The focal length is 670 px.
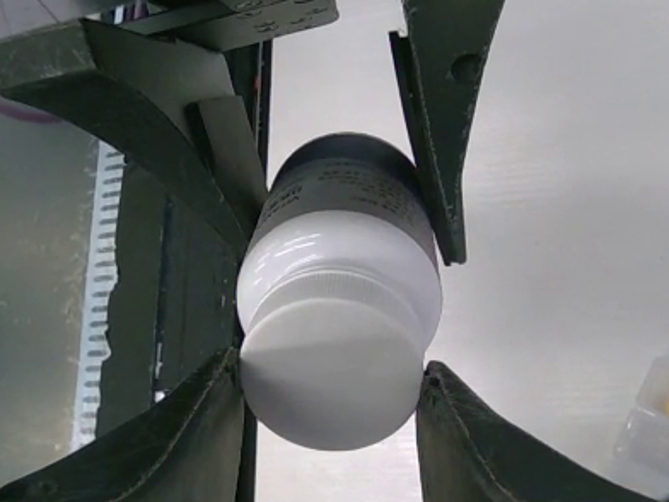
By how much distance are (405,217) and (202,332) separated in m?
0.311

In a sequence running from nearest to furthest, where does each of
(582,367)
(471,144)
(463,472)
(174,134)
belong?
(463,472)
(174,134)
(582,367)
(471,144)

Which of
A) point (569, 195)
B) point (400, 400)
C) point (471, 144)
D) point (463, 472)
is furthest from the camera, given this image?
point (471, 144)

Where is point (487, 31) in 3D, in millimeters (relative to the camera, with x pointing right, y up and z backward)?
(32, 45, -141)

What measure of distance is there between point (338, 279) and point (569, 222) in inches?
10.99

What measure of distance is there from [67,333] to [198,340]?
0.367 feet

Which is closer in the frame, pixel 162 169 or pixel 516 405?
pixel 162 169

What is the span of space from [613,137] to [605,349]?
12.2 cm

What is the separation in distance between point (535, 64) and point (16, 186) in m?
0.408

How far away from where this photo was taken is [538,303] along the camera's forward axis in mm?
373

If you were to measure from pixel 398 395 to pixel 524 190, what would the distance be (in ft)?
0.928

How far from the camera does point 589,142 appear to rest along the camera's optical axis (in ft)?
1.273

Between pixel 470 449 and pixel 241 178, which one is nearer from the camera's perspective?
pixel 470 449

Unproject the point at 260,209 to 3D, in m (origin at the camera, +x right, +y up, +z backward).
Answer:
(-0.023, 0.013, -0.206)

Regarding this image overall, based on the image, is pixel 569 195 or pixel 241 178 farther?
pixel 569 195

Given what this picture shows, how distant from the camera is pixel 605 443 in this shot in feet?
1.117

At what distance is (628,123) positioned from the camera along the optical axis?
383 mm

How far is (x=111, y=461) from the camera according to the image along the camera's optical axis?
86mm

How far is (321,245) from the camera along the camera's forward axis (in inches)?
5.81

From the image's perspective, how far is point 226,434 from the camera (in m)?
0.124

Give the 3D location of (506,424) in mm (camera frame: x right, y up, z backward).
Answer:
(27, -27, -102)

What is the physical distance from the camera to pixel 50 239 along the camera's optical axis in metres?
0.517

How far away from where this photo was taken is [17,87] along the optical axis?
126mm
